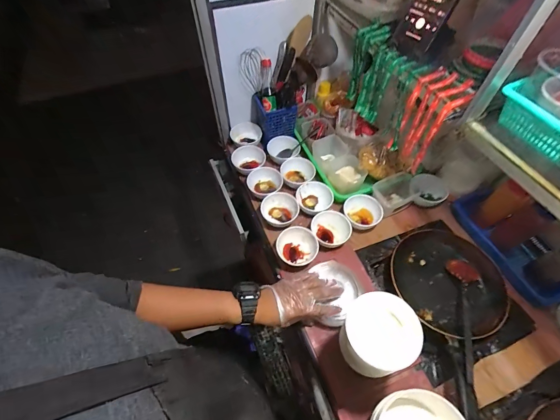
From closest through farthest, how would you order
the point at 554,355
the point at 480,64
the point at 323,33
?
the point at 480,64 < the point at 554,355 < the point at 323,33

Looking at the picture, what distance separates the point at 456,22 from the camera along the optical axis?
53.7cm

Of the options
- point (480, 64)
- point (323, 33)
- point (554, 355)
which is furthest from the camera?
point (323, 33)

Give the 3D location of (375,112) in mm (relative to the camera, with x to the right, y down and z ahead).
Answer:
(211, -215, 640)

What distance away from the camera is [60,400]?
0.18 m

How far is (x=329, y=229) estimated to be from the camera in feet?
2.39

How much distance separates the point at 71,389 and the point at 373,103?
68.1 centimetres

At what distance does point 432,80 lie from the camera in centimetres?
50.9

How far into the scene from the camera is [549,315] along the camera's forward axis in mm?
629

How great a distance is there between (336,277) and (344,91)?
50.9cm

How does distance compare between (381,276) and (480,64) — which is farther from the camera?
(381,276)

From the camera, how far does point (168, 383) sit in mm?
253

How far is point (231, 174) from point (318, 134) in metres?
0.36

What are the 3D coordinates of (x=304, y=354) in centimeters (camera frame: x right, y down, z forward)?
(9.7, 56.3, 112.3)

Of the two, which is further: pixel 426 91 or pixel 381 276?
pixel 381 276

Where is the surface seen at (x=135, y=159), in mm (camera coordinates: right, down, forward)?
(-496, -173, 997)

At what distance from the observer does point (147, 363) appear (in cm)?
24.6

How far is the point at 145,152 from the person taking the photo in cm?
98.0

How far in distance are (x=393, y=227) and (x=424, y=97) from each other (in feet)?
1.19

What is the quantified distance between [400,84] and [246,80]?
1.400 ft

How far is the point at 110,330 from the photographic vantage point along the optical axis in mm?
247

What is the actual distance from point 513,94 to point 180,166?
945 mm
